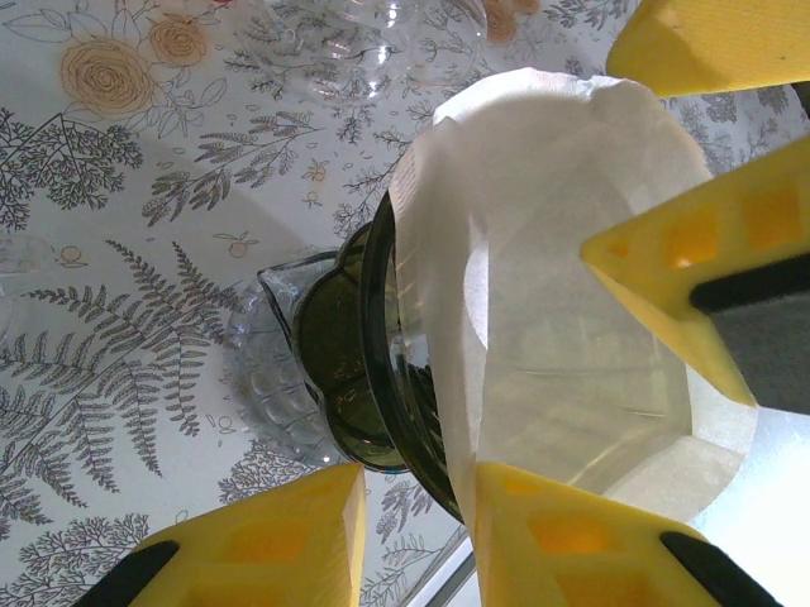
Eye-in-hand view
> If the dark green dripper at (381,318) drifted to the right in the image, would it gain clearance from the coffee filter at (557,253)?
A: yes
B: no
B: no
> Imagine showing someone this image flipped left-to-right; which object would they see farther left, the dark green dripper at (381,318) or the coffee filter at (557,253)?
A: the coffee filter
B: the dark green dripper
A: the coffee filter
